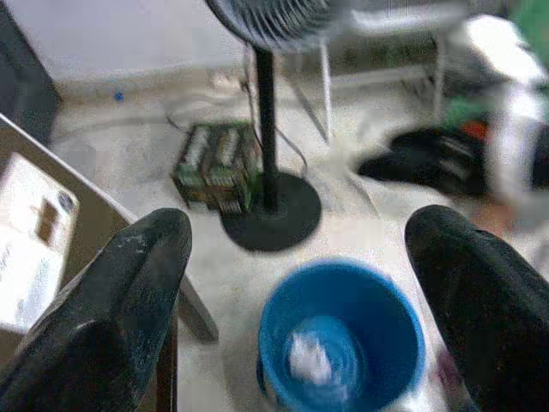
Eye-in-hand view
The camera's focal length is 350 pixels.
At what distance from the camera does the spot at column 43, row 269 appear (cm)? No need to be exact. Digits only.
20
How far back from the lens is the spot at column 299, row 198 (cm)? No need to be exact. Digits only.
99
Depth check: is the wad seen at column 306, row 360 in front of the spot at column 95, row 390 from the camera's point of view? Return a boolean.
false
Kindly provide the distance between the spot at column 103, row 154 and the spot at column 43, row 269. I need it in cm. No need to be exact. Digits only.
102
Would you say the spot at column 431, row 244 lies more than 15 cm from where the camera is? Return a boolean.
false
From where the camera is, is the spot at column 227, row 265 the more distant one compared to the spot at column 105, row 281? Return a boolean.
true
